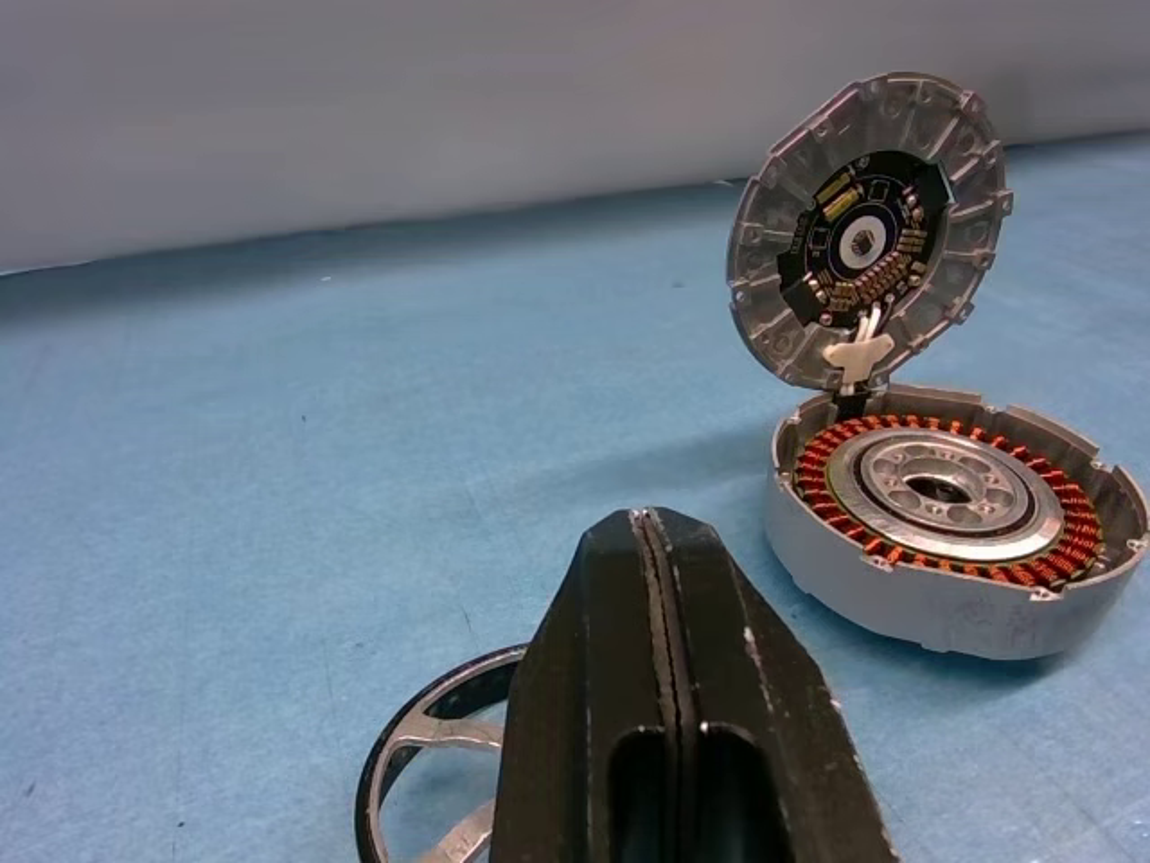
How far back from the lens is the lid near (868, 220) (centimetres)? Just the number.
18.4
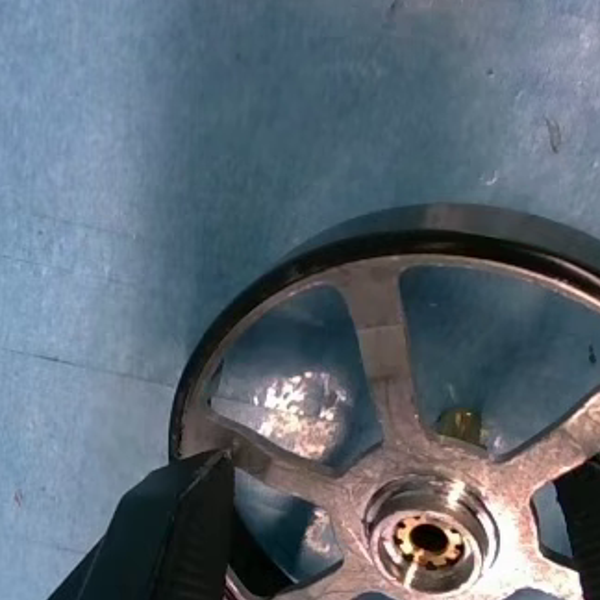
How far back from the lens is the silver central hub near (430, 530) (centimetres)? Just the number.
10.6
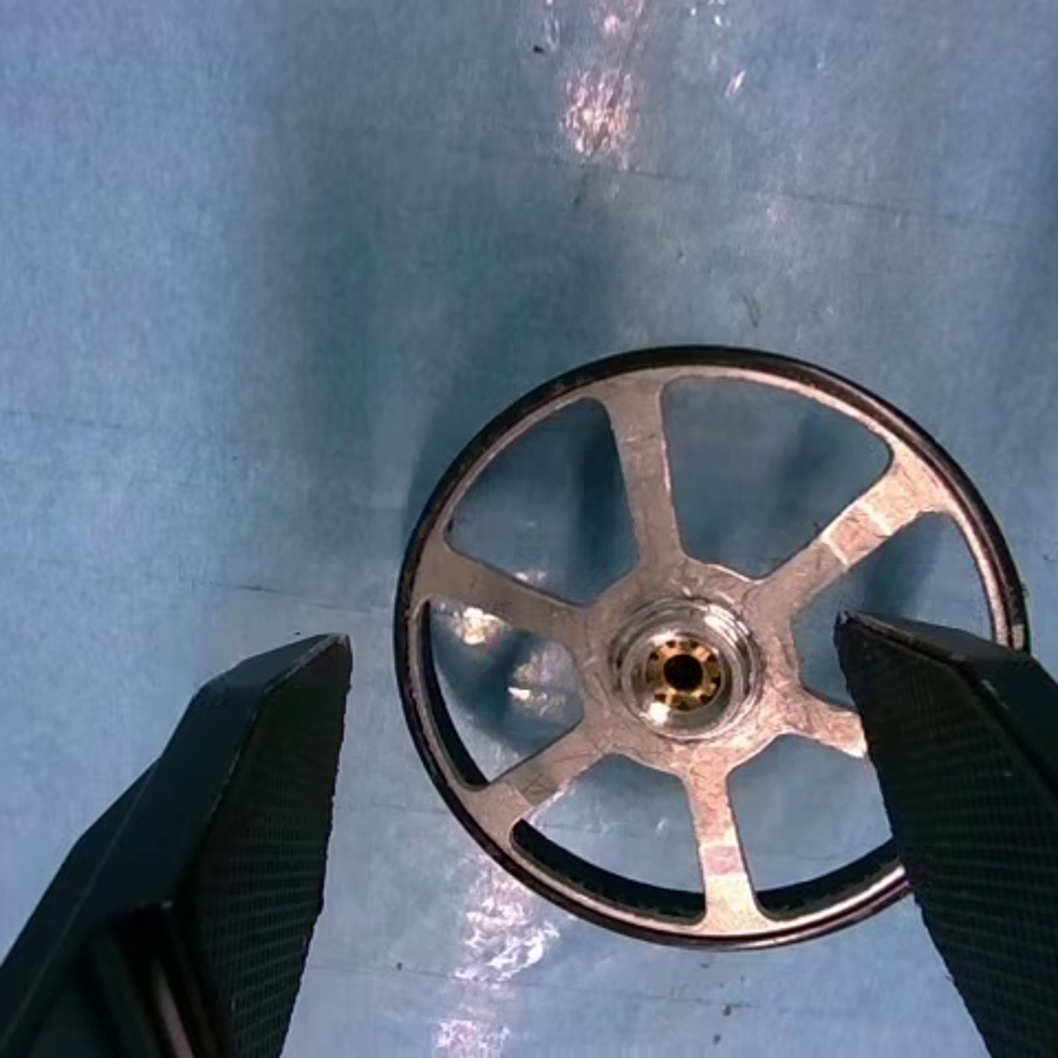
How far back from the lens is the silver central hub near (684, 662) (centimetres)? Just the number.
11.0
